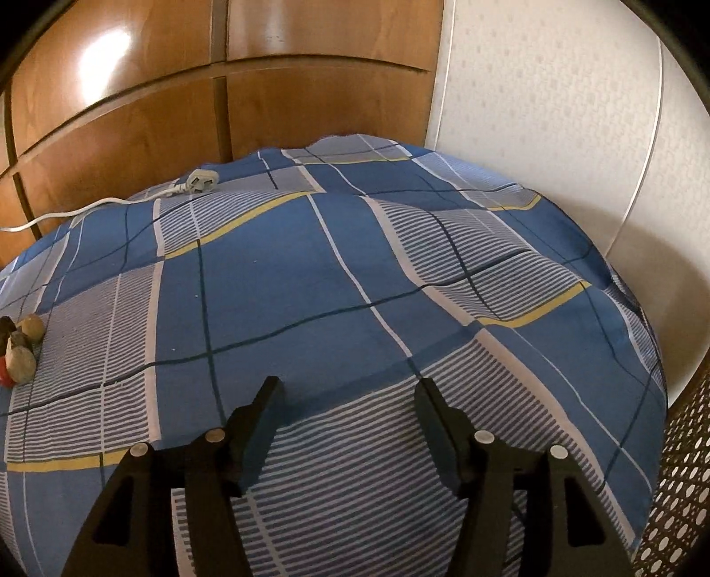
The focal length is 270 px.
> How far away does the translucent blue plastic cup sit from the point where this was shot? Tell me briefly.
I can't spot any translucent blue plastic cup.
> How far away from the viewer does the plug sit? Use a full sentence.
As far as I can tell, the plug is 237 mm from the camera.
